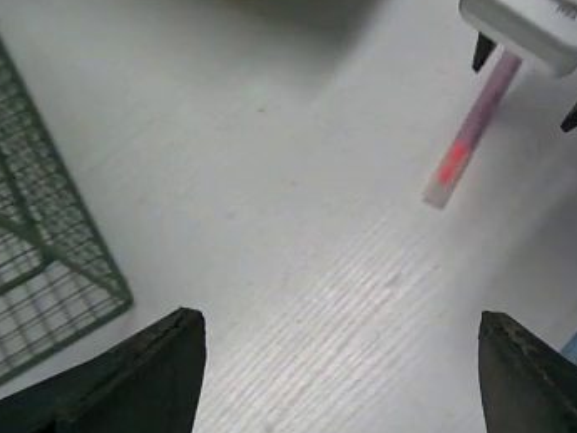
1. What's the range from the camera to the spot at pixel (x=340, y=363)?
Its depth is about 34.2 centimetres.
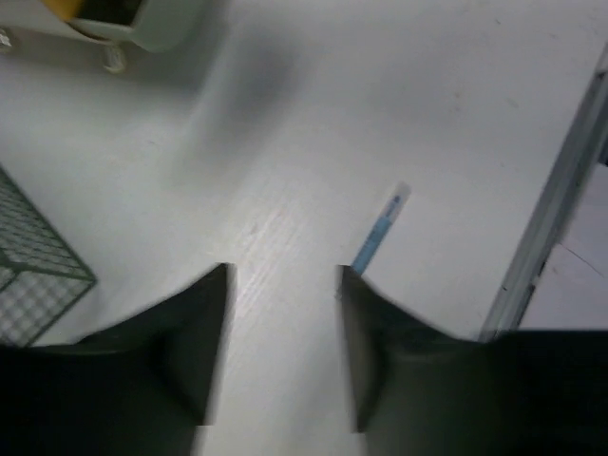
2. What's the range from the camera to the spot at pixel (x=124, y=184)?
Its depth is about 34.6 centimetres.
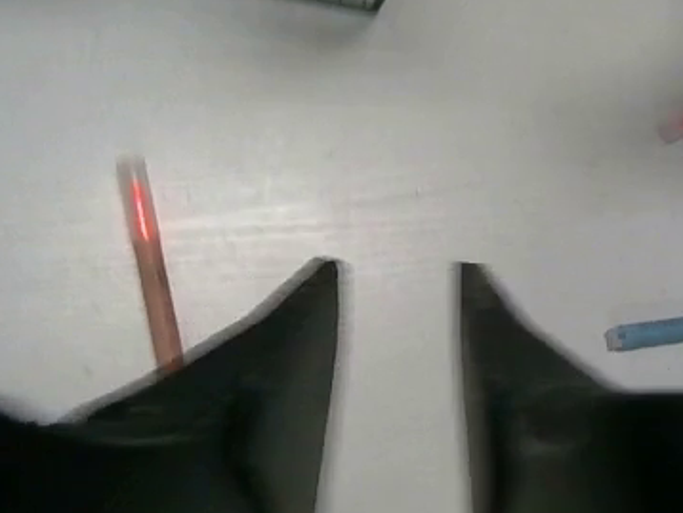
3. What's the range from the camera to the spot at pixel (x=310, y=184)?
Its depth is about 36.7 centimetres.
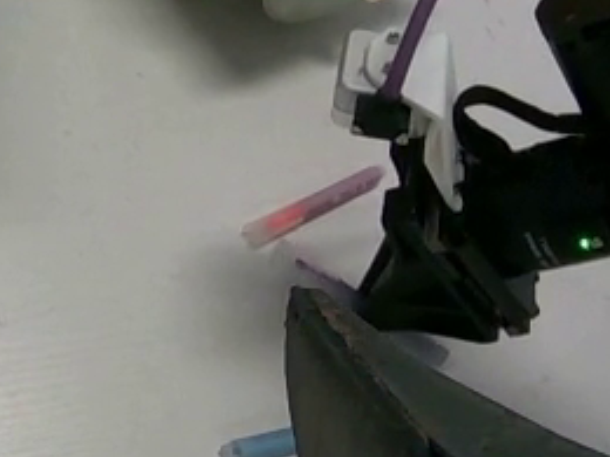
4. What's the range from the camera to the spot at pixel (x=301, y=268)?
Its depth is about 52.4 centimetres.
